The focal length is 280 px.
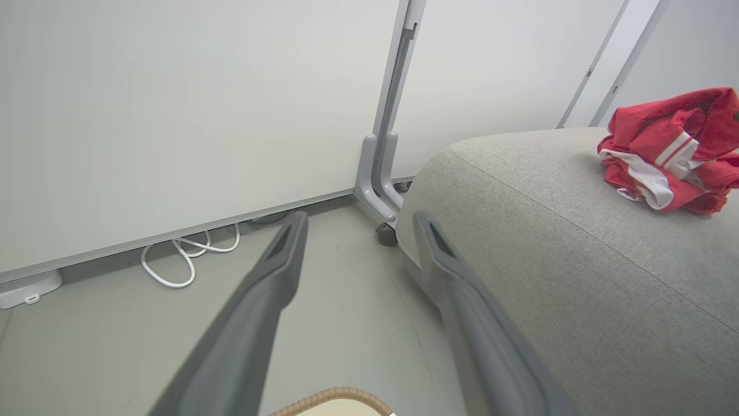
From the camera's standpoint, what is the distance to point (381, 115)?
71.5 centimetres

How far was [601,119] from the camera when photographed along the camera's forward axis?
1.23m

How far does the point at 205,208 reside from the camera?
56.7 centimetres

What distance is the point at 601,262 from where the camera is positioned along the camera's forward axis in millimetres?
310

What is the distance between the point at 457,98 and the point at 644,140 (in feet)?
1.80

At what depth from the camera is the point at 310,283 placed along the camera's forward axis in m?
0.60

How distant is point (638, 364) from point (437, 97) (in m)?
0.70

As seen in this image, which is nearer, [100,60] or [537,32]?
[100,60]

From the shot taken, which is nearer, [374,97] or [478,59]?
[374,97]

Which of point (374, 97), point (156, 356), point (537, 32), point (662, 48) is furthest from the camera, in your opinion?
point (662, 48)

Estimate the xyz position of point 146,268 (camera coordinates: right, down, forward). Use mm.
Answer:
(-448, 140, 551)

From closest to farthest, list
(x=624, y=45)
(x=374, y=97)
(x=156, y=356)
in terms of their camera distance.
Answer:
1. (x=156, y=356)
2. (x=374, y=97)
3. (x=624, y=45)

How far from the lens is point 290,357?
1.548ft

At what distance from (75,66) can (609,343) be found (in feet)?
2.40

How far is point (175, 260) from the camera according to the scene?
586 millimetres

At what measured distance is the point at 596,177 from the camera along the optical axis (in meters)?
0.41

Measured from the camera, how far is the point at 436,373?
49.2 centimetres

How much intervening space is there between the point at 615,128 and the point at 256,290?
52.0cm

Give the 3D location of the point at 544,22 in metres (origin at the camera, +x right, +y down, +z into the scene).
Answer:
(0.547, -0.554, 0.861)

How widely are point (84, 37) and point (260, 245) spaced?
1.536ft

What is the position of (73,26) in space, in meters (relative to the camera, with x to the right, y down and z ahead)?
(-0.370, -0.216, 0.325)

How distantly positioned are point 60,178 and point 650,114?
830 mm

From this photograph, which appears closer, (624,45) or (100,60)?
(100,60)
